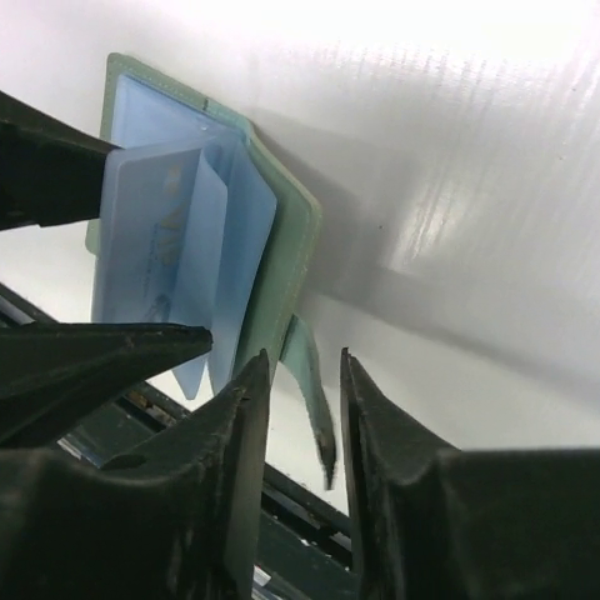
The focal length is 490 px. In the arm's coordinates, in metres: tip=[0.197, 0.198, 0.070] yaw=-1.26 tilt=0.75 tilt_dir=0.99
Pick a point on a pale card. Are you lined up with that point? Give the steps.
Pale card: at (158, 239)
Going straight down, the gripper lands at: (381, 313)
Offset right in the picture ~ -0.058 m
Offset up in the picture ~ 0.034 m
Picture right, in the arm's axes = (cos(yaw), sin(yaw)) = (cos(-1.26), sin(-1.26)) = (0.306, -0.952)
Picture up, in the arm's axes = (-sin(yaw), cos(yaw)) = (0.952, 0.306)
Move = offset right * picture right + offset up * picture up = -0.058 * (0.306, -0.952) + 0.034 * (0.952, 0.306) = (0.015, 0.066) m
Target = tip + move = (0.197, 0.198) + (0.015, 0.066) = (0.212, 0.264) m
Length of the move = sqrt(0.015**2 + 0.066**2) = 0.068 m
Lined up (within 0.02 m)? 0.068 >= 0.02, so no
